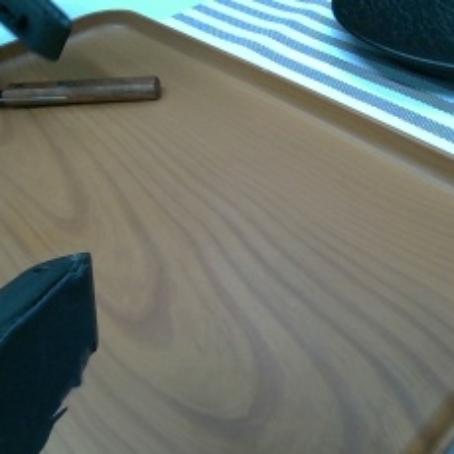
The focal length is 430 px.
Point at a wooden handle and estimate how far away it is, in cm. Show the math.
Pixel: (117, 89)
Edges: (2, 95), (160, 87)
Apparent span = sqrt((160 - 2)^2 + (95 - 87)^2) = 158 px
True span ≈ 10.4 cm
Distance = focal length * true span / apparent span = 430 * 10.4 / 158 = 28.3 cm
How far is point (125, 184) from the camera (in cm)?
21.7
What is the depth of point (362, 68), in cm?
28.4
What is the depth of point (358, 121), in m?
0.225
